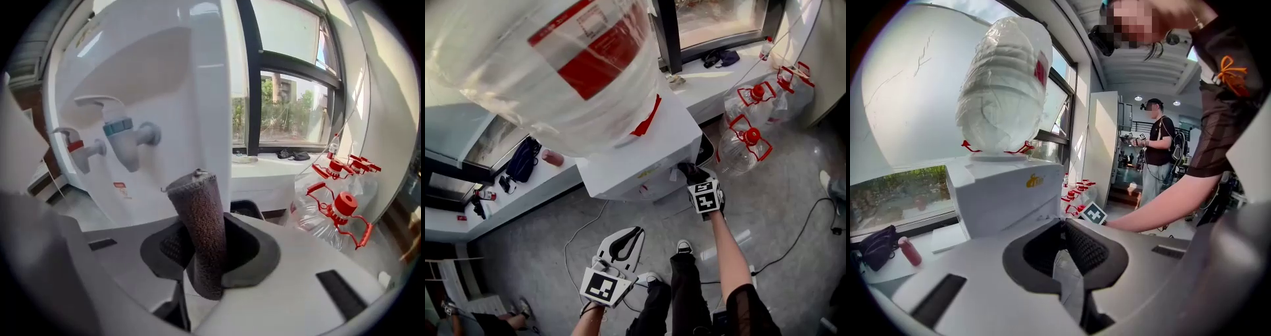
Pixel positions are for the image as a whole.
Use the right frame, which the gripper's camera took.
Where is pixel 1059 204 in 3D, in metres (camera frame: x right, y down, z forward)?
(-0.011, 0.130, 0.365)

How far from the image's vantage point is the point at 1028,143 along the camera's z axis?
0.262m

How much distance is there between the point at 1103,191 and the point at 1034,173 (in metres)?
1.370

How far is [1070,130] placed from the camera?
148.2cm

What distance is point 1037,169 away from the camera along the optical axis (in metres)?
0.215

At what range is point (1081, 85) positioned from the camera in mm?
1300

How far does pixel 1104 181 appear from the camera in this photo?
1.349m

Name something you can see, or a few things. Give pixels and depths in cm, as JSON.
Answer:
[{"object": "dispenser", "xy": [1005, 193], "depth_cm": 14.9}]

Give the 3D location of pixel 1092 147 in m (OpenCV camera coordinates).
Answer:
(0.420, -0.321, 1.380)

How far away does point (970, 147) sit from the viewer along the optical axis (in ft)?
0.640

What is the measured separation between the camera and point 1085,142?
4.627 ft

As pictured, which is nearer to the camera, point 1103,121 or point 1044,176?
point 1044,176

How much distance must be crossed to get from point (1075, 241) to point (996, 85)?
27.7 cm

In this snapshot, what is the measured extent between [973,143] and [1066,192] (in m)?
0.999

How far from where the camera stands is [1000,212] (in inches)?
5.60

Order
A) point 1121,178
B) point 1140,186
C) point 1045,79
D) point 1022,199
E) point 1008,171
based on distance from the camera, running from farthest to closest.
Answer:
point 1121,178 → point 1140,186 → point 1045,79 → point 1022,199 → point 1008,171

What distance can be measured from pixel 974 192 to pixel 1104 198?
1.520m

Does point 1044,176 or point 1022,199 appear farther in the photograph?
point 1044,176
